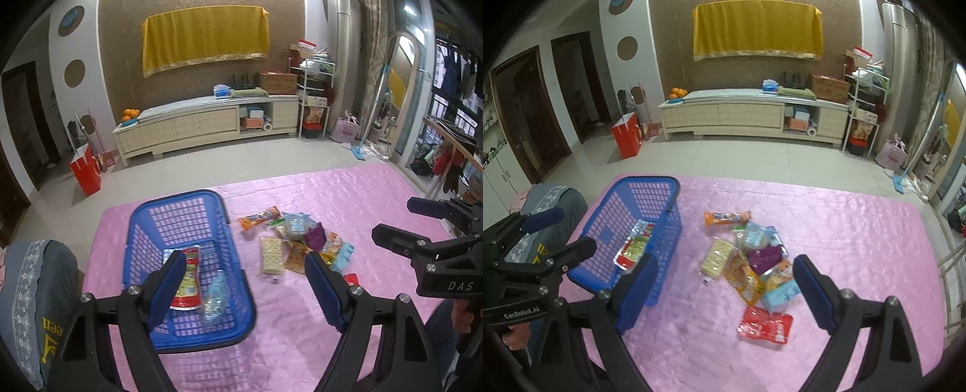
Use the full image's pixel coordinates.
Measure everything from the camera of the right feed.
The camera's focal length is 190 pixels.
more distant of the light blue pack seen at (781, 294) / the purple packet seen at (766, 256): the purple packet
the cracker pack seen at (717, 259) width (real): 4.3cm
